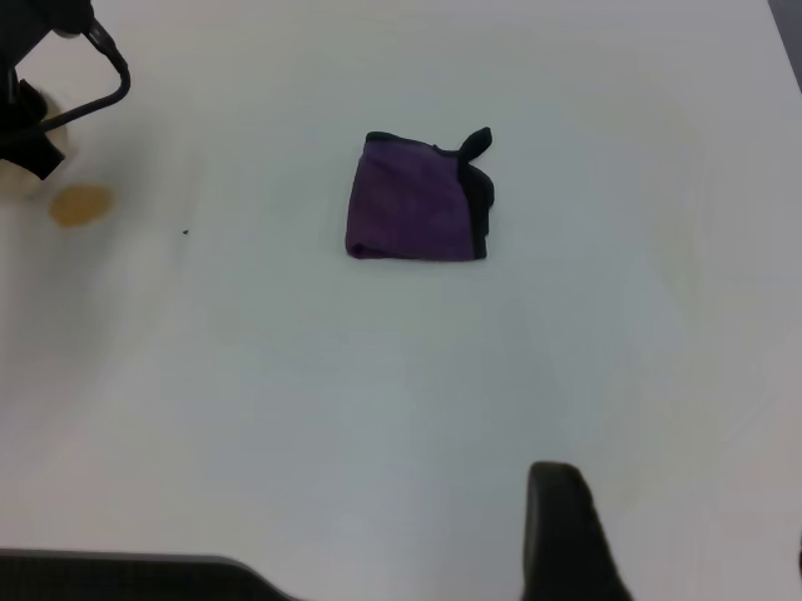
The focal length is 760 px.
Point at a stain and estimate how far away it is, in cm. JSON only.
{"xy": [79, 205], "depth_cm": 61.7}
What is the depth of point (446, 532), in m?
0.478
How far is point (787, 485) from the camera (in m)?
0.498
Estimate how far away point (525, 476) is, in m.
0.499
